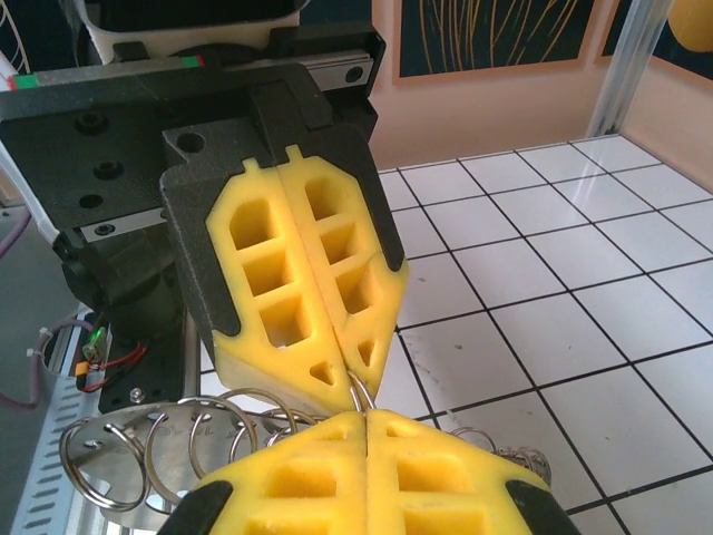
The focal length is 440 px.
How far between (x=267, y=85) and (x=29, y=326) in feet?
1.636

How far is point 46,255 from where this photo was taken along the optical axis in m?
0.555

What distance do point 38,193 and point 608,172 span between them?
73.6 cm

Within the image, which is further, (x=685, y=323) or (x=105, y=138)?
(x=685, y=323)

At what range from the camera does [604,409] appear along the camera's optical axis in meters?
0.382

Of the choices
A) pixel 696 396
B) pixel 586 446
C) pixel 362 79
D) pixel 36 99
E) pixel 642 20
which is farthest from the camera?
pixel 642 20

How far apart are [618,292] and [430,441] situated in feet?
1.616

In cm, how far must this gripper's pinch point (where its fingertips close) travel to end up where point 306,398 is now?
1.7

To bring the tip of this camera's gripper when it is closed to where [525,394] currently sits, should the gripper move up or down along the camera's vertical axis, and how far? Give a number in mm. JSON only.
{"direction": "down", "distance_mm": 75}

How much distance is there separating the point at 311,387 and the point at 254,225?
41 mm

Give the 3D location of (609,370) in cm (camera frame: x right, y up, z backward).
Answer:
(23.8, -9.2, -41.0)

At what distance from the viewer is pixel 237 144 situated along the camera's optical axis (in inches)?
4.20

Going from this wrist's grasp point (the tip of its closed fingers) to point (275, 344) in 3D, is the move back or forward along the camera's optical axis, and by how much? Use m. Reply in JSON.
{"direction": "forward", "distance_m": 0.021}

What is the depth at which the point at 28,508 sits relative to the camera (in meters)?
0.335

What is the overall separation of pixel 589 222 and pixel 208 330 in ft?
1.940

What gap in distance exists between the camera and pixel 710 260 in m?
0.515

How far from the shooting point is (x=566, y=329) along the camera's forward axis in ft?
1.468

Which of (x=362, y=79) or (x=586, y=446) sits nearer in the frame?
(x=362, y=79)

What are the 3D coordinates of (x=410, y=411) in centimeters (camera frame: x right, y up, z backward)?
(4.8, -12.3, -38.6)

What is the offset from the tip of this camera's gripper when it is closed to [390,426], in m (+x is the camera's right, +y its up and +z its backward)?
(0.004, 0.006, 0.012)

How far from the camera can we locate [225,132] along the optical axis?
0.353ft

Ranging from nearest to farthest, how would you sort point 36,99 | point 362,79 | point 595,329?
point 36,99 → point 362,79 → point 595,329

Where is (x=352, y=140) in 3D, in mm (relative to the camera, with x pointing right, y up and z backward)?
(-1, 35, -117)

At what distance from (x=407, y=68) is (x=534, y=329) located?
0.438 meters

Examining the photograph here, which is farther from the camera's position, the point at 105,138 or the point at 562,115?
the point at 562,115

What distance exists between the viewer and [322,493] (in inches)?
2.86

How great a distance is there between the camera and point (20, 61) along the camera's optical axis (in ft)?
1.765
